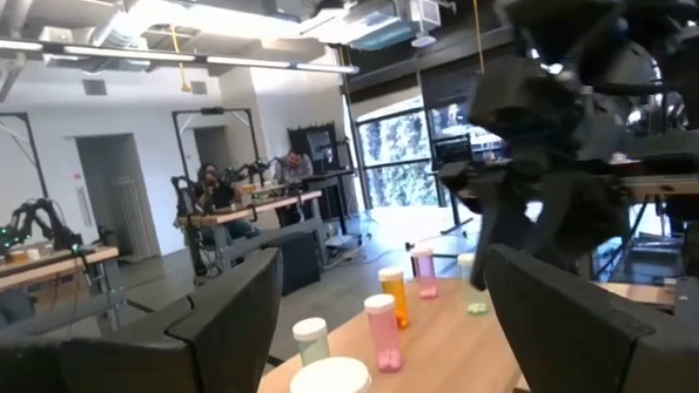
Comparing the surface at [424, 17] with the surface at [616, 13], the object at greater depth is the surface at [424, 17].
The range from the camera to the surface at [384, 87] is 511 centimeters.
Relative to the camera, the surface at [262, 339] sits at a depth of 9 centimeters.
The distance from the camera to the surface at [212, 221] is 323 centimeters.
The depth of the surface at [249, 241] is 339 centimeters.
